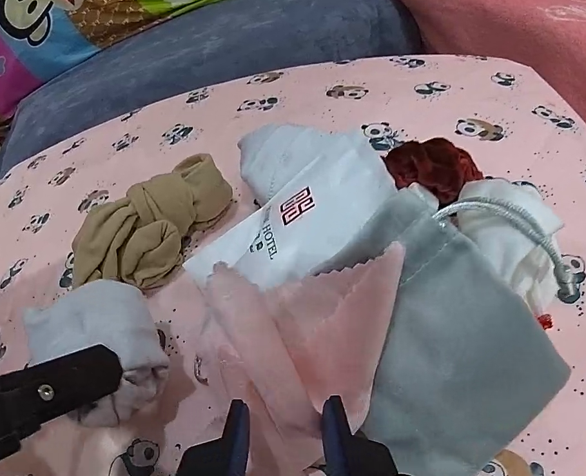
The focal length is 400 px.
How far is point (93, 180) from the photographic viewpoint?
12.90 inches

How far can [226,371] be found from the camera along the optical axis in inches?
5.05

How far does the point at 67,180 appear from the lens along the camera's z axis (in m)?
0.347

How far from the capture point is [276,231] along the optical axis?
16.2 centimetres

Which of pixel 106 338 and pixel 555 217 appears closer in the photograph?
pixel 555 217

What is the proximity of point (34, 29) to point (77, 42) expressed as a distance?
106mm

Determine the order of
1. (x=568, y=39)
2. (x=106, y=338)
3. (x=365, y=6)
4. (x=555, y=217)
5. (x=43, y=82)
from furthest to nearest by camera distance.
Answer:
(x=43, y=82)
(x=365, y=6)
(x=568, y=39)
(x=106, y=338)
(x=555, y=217)

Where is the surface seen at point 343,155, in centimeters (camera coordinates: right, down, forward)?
(2.1, -3.6, 16.8)

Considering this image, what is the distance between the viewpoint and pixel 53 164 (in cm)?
39.3

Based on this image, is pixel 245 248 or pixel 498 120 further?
pixel 498 120

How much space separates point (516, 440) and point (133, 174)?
31.4cm

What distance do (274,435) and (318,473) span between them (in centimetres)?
2.9

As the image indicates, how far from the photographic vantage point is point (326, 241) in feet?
0.469

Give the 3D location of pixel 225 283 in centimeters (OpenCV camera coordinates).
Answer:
(-2.2, 1.5, 13.1)

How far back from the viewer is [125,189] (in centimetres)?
29.5

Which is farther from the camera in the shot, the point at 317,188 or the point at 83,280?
the point at 83,280

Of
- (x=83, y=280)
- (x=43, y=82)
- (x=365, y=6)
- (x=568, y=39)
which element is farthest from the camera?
(x=43, y=82)

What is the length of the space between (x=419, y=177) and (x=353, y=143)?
0.034 meters

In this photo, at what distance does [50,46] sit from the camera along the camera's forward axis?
0.663m

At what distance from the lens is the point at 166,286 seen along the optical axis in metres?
0.212

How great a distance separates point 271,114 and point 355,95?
70 mm

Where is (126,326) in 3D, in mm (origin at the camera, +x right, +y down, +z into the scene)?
(-63, 31, 139)

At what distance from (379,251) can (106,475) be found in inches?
6.01
